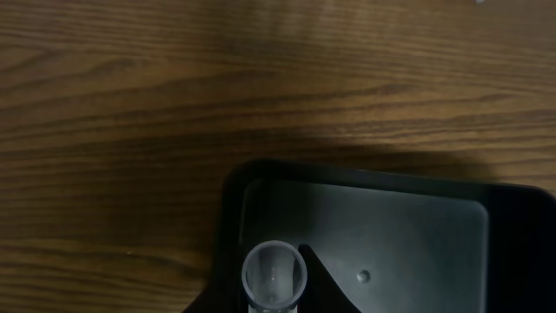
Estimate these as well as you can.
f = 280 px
I'd like to know the distance between the point at 382,218 and the point at 350,276. (in centimeters) Answer in a sentence.
It's about 4.3 cm.
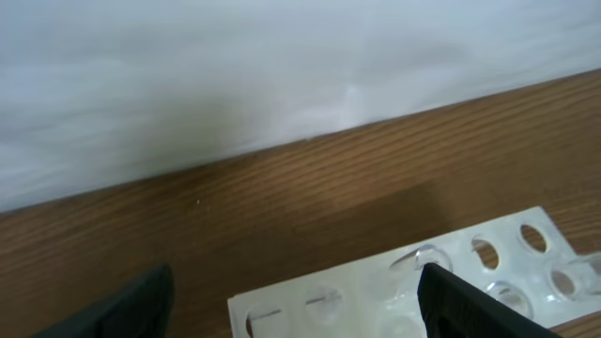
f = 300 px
I'd like to know the distance between the point at 525,219 and the point at 29,79. (in centimeters) Answer in a sentence.
It's about 29.7 cm.
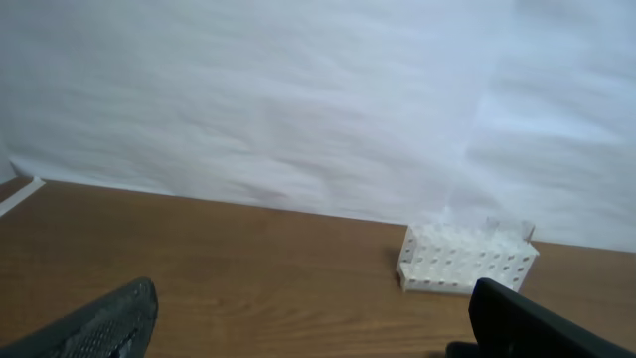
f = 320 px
I'd like to know the distance between the point at 311,302 and the point at 331,118. (in centimeters) Answer in a sentence.
It's about 31.9 cm.
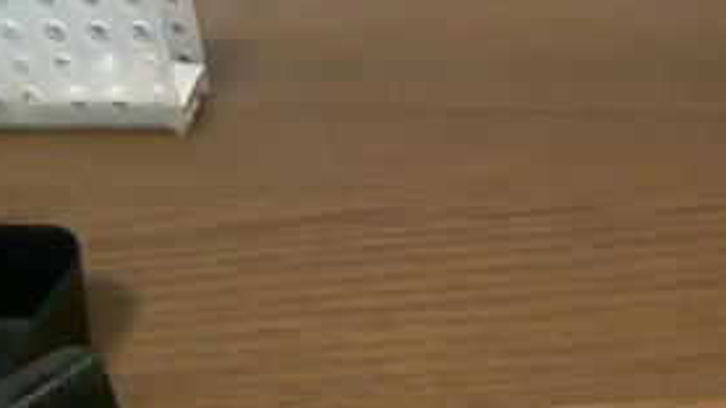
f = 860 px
I'd like to know the distance between the point at 698,3 and the point at 476,289. (in centimeters) Answer in a sentence.
It's about 33.3 cm.
